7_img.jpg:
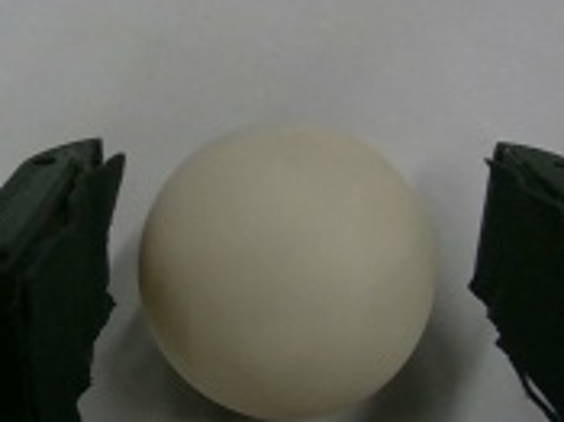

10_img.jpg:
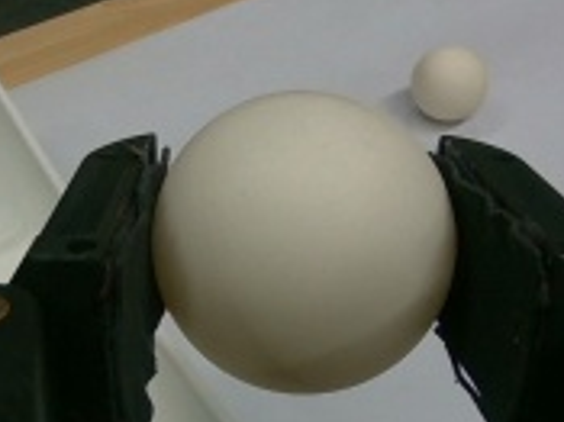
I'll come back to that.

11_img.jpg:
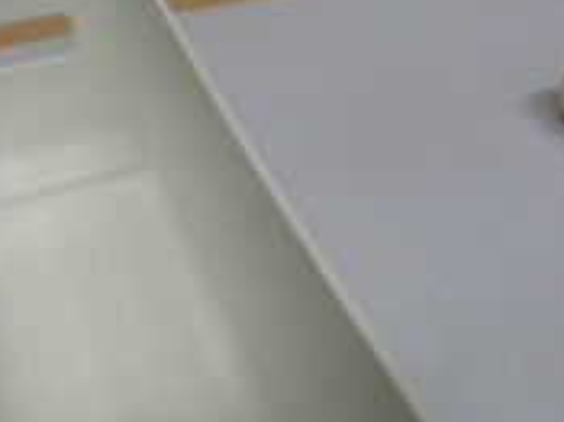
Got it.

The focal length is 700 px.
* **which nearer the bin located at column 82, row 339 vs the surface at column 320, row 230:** The bin located at column 82, row 339
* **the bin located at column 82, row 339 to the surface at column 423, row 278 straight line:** 139 millimetres
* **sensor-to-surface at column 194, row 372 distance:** 256 millimetres
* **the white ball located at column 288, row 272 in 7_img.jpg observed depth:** 79 millimetres
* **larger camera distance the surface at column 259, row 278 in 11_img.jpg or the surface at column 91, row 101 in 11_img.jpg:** The surface at column 91, row 101 in 11_img.jpg
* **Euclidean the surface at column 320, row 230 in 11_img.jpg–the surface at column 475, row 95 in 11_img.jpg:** 135 millimetres
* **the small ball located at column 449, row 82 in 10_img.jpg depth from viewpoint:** 363 millimetres
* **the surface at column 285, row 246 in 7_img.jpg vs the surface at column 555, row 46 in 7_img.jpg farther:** The surface at column 555, row 46 in 7_img.jpg
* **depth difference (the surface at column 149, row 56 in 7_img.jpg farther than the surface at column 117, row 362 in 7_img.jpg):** 25 millimetres
